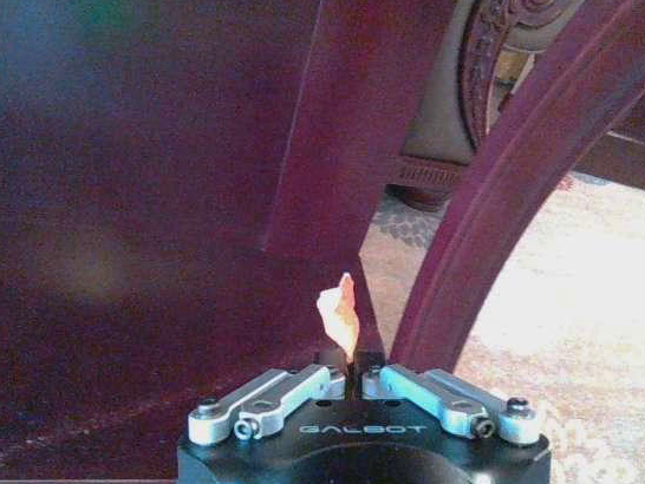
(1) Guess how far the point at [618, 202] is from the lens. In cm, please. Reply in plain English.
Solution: In camera coordinates, the point at [618, 202] has a depth of 165.4 centimeters.
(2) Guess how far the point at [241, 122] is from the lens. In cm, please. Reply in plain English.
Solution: In camera coordinates, the point at [241, 122] has a depth of 69.7 centimeters.
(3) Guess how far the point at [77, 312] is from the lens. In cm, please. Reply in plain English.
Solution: In camera coordinates, the point at [77, 312] has a depth of 64.3 centimeters.
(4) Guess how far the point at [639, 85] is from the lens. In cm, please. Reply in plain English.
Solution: In camera coordinates, the point at [639, 85] has a depth of 31.1 centimeters.
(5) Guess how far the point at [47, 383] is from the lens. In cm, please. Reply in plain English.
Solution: In camera coordinates, the point at [47, 383] has a depth of 55.8 centimeters.
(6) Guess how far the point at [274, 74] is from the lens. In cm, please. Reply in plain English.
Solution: In camera coordinates, the point at [274, 74] has a depth of 66.0 centimeters.
